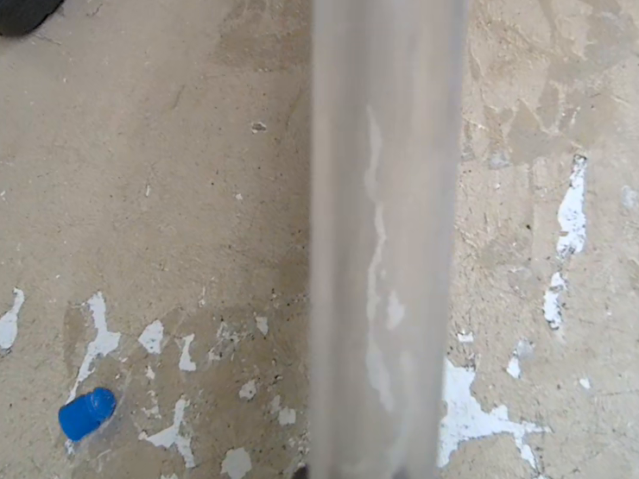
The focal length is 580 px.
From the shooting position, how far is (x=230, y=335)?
275mm

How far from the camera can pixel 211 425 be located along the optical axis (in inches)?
10.39

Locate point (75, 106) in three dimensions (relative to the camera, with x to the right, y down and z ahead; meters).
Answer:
(-0.154, -0.081, 0.376)

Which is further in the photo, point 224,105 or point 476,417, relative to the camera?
point 224,105

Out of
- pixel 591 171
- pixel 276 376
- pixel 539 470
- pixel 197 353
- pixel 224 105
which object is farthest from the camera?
pixel 224 105

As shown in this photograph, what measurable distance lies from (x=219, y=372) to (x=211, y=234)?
0.213 feet

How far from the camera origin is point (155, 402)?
0.279 meters

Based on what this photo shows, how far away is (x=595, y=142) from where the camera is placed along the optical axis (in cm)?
23.4

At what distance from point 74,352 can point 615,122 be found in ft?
0.901

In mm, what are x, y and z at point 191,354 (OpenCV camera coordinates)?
(-58, 48, 280)

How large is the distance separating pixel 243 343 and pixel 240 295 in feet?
0.069

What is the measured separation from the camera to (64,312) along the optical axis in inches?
12.59

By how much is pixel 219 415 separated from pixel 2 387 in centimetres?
13.1

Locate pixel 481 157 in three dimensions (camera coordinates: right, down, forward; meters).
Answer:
(0.073, -0.035, 0.253)

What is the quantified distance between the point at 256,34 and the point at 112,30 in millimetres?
117

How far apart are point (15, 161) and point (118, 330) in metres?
0.151

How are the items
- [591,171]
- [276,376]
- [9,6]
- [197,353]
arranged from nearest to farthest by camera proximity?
[591,171], [276,376], [197,353], [9,6]

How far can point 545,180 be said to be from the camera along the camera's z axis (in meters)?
0.238

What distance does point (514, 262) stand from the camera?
232 millimetres

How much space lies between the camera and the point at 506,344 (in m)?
0.224

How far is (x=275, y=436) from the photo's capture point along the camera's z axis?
250 millimetres

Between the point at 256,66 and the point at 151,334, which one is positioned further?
the point at 256,66

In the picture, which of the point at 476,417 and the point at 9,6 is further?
the point at 9,6
